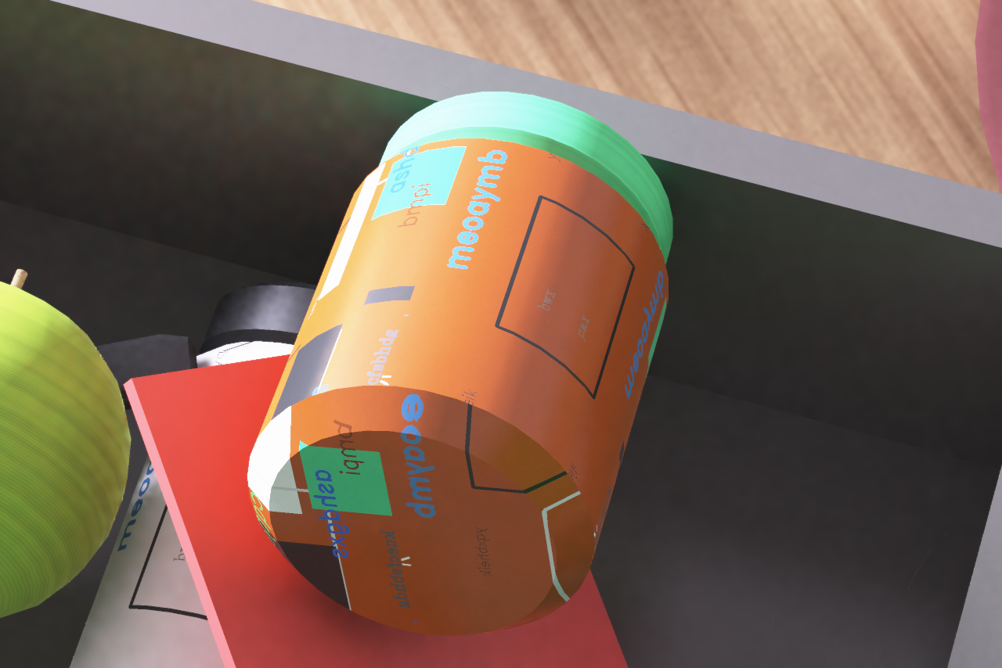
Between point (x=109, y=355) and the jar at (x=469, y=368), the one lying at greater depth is point (x=109, y=355).
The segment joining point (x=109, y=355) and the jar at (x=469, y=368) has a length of 0.135m.
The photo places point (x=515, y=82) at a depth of 0.759m.
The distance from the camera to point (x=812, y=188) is 0.747m.
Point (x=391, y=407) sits 0.677m from the camera.
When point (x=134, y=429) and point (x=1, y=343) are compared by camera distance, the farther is point (x=134, y=429).
